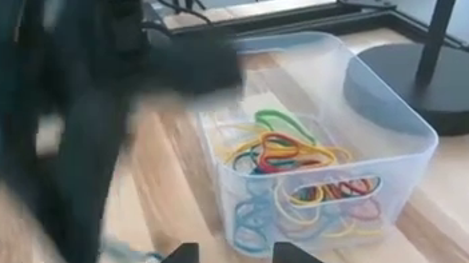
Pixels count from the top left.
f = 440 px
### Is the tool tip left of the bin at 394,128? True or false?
True

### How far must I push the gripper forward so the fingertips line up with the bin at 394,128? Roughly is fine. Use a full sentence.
The forward offset of the bin at 394,128 from the gripper's fingertips along the tool axis is 251 millimeters.

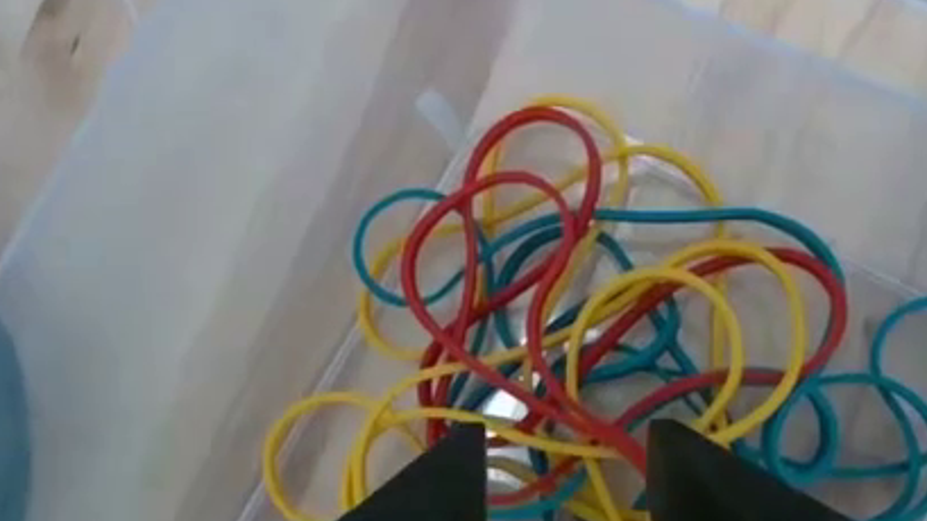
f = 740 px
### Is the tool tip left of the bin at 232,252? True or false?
False

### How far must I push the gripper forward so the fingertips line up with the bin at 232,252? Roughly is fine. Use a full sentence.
The forward offset of the bin at 232,252 from the gripper's fingertips along the tool axis is 76 millimeters.

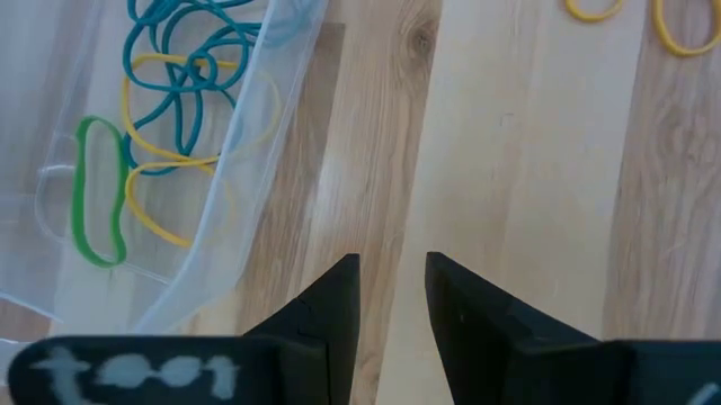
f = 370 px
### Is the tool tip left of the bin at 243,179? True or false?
False

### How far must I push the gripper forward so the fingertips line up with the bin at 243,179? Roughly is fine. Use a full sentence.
The forward offset of the bin at 243,179 from the gripper's fingertips along the tool axis is 76 millimeters.

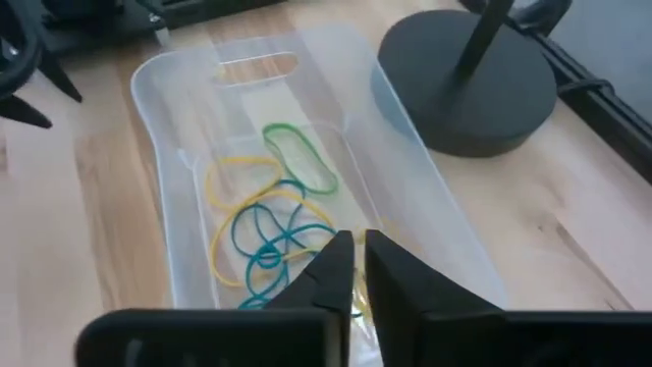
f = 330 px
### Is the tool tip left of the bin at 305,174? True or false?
False

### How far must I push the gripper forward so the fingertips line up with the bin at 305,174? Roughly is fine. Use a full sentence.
The forward offset of the bin at 305,174 from the gripper's fingertips along the tool axis is 141 millimeters.

